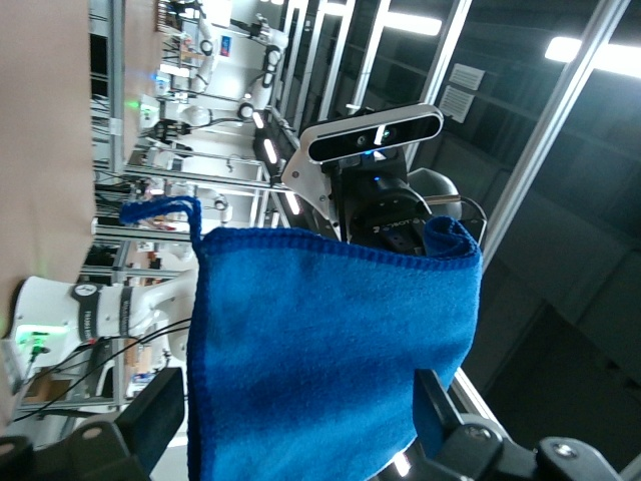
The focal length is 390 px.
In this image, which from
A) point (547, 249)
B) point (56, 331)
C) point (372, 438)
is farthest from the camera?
point (547, 249)

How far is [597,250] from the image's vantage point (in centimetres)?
228.0

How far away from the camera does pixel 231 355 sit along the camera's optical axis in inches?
5.24

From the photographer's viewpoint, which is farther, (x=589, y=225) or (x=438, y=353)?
(x=589, y=225)

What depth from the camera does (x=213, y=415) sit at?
13.3 cm

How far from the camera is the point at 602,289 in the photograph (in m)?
2.243

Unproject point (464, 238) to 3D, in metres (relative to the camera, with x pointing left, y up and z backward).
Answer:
(-0.065, 0.003, -0.179)

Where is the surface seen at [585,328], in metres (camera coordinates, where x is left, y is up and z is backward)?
(-1.591, -0.506, -2.337)

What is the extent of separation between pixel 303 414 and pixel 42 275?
40.61 inches

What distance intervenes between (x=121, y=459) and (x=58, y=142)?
1.143 meters

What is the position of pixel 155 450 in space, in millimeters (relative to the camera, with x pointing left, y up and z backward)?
(54, -67, -125)

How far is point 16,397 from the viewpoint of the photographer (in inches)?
31.79

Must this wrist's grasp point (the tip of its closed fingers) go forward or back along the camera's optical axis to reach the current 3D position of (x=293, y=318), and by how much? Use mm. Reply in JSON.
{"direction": "back", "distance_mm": 22}

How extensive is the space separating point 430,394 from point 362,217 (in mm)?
167

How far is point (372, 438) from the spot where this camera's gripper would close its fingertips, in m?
0.039

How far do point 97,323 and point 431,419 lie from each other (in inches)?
36.91

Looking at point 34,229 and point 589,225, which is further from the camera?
point 589,225

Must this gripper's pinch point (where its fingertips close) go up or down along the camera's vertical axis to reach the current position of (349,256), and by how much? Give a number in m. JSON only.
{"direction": "up", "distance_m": 0.058}

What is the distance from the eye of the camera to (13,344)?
2.533 ft

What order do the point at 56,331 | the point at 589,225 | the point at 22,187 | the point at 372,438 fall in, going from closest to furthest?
the point at 372,438 < the point at 22,187 < the point at 56,331 < the point at 589,225

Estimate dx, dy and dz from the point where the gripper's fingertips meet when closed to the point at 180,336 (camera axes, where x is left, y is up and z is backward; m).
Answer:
(0.324, -0.152, -0.741)

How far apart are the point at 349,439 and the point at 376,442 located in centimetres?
1.7

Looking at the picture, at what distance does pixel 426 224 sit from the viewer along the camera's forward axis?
0.651ft

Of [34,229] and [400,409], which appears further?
[34,229]

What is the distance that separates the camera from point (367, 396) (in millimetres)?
158

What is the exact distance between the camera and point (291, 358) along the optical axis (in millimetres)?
144

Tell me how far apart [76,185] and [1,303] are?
56.7cm
